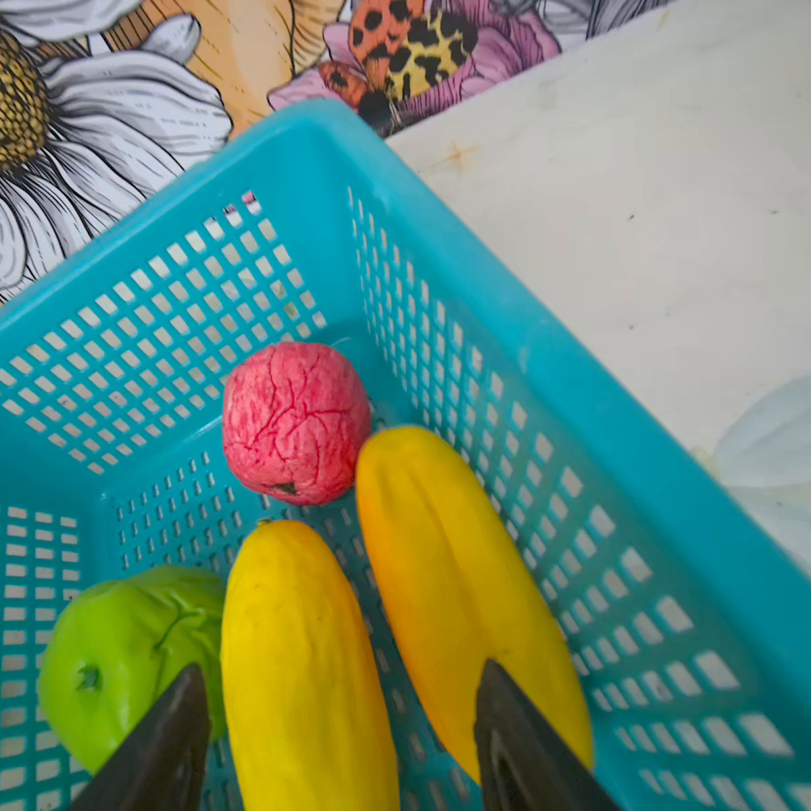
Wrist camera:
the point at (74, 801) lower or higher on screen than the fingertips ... lower
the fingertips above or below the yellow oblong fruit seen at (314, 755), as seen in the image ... above
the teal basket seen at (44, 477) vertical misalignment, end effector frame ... 5.5 cm down
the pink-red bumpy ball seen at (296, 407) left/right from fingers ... 2.0 cm left
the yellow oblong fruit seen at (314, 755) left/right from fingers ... 0.8 cm left
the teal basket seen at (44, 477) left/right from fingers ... 17.4 cm left
